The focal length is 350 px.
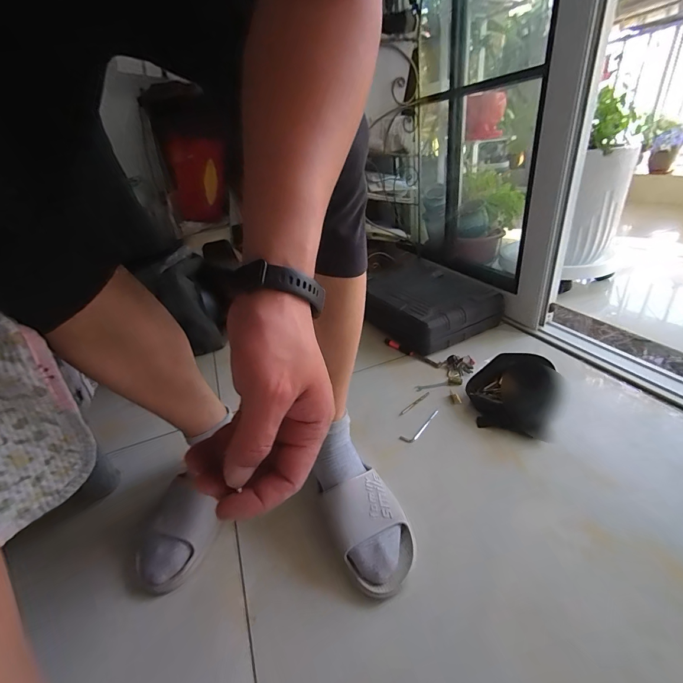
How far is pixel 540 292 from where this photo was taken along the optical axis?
2.920 feet

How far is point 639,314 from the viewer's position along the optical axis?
7.322 feet

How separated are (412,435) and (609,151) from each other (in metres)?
0.94

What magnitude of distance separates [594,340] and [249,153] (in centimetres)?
92.7

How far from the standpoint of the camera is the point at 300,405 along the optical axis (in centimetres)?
22.1

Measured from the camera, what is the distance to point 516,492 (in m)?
0.55

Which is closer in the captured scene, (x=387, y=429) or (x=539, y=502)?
(x=539, y=502)

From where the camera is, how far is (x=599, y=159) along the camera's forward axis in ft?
3.17

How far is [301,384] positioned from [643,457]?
86.3 cm

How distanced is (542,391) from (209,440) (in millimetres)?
685

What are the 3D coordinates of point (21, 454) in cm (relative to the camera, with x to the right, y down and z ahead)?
(-39.4, 13.9, 42.7)

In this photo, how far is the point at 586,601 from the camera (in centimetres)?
42.1

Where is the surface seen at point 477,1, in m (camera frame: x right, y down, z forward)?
(0.423, -1.062, 1.083)

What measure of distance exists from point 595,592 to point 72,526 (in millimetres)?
737

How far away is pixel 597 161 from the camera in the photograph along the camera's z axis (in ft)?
3.19

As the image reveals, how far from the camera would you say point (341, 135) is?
245 millimetres

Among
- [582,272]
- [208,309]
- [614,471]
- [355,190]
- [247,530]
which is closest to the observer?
[355,190]

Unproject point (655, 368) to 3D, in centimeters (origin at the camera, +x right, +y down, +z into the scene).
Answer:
(67.9, 5.9, 75.0)

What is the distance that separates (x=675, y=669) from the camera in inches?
13.97

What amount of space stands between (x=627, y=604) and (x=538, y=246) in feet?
2.38

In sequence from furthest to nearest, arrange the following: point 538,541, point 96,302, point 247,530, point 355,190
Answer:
point 247,530 > point 538,541 > point 96,302 > point 355,190

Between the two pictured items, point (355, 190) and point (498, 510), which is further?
point (498, 510)

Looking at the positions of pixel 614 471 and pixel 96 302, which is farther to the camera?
pixel 614 471
